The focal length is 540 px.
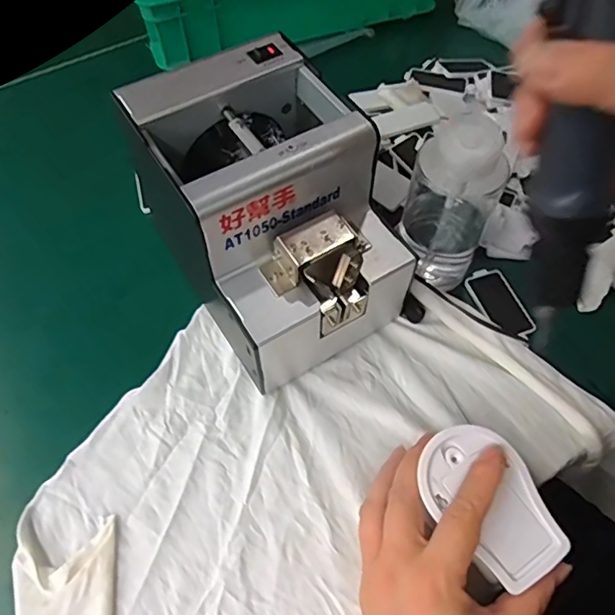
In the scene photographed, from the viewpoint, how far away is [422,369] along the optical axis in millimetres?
398

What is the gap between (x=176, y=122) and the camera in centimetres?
35.1

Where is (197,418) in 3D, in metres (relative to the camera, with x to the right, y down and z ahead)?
(-0.078, 0.078, 0.379)

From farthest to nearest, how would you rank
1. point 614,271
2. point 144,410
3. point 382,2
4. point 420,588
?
point 382,2
point 614,271
point 144,410
point 420,588

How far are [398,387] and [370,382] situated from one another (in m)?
0.021

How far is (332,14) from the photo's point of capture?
580mm

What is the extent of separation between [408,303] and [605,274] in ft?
0.497

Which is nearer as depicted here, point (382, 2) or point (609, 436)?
point (609, 436)

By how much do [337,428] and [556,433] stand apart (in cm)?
15.3

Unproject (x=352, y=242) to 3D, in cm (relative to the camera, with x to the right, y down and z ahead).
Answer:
(2.9, -4.2, 34.2)

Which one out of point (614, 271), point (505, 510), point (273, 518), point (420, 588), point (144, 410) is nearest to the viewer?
point (420, 588)

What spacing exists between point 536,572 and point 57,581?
276 mm

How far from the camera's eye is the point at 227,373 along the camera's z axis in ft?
1.303

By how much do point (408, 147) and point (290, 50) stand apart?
14.9 cm

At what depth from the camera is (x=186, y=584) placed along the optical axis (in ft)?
1.070

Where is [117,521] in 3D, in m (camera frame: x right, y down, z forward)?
(-0.122, 0.137, 0.344)

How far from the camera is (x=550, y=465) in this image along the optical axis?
364 mm

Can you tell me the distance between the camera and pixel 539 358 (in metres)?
0.392

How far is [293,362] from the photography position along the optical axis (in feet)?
1.316

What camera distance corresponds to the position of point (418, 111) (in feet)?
1.648

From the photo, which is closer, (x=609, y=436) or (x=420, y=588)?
(x=420, y=588)

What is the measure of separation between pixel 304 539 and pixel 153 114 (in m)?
0.284

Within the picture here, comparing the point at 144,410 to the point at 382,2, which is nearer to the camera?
the point at 144,410
